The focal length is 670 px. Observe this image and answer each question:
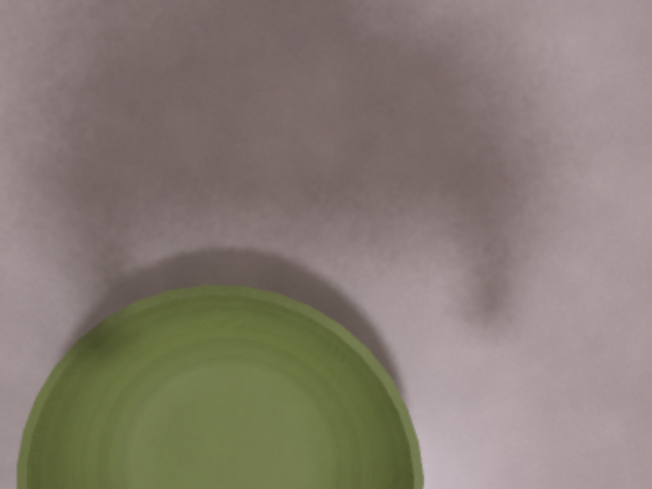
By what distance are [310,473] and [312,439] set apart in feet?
0.038

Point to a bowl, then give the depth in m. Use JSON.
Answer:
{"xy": [220, 486], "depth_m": 0.223}

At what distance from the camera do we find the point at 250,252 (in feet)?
0.752

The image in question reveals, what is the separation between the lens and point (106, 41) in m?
0.232

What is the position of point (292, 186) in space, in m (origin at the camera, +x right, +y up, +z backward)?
(-0.011, 0.019, -0.230)

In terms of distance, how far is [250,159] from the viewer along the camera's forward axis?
0.230 m

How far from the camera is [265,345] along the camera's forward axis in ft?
0.720

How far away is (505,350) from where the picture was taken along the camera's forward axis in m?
0.227

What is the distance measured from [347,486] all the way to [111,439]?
0.081 m

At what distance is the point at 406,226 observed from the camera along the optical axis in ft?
0.751

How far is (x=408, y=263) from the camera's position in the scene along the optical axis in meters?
0.229

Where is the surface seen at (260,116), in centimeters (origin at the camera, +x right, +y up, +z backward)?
(-2.2, 4.3, -23.0)

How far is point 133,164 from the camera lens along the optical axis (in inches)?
9.07
